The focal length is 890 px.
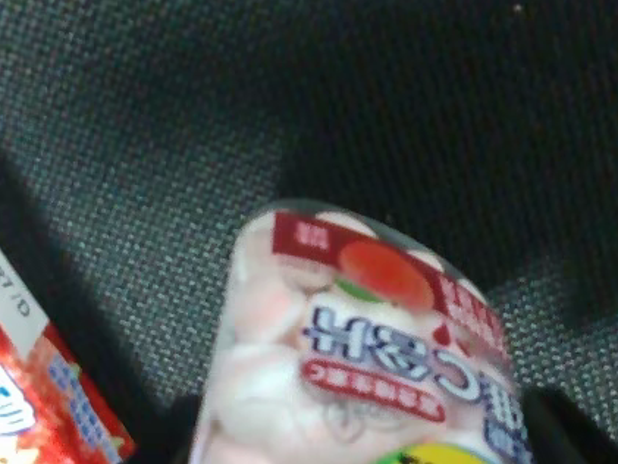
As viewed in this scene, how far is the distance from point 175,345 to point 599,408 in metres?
0.072

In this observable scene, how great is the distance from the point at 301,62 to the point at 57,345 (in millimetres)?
57

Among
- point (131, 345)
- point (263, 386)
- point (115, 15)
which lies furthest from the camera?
point (131, 345)

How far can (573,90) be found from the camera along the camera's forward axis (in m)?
0.131

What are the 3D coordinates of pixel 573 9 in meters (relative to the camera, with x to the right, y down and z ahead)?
(0.038, -0.032, 0.127)

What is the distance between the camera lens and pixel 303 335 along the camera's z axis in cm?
9.8

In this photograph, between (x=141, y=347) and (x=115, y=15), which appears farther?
(x=141, y=347)

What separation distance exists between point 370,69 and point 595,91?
0.033 metres

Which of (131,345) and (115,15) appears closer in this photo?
(115,15)

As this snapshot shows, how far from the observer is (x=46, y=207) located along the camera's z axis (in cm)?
13.7

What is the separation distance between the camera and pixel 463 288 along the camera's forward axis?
11.7cm

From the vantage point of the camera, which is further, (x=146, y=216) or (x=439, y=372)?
(x=146, y=216)

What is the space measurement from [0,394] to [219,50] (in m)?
0.058

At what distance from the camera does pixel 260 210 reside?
137 millimetres

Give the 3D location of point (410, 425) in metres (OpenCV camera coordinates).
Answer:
(0.010, 0.020, 0.092)

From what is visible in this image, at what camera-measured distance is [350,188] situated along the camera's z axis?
13.6 centimetres

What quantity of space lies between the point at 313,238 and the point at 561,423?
0.036 meters

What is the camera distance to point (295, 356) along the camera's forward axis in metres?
0.095

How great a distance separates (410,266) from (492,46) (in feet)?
0.123

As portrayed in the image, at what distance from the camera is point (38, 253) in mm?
140

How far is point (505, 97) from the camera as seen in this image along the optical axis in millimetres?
131

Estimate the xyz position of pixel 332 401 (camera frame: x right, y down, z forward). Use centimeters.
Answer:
(0.2, 1.7, 9.1)

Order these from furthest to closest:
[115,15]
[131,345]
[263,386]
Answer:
1. [131,345]
2. [115,15]
3. [263,386]
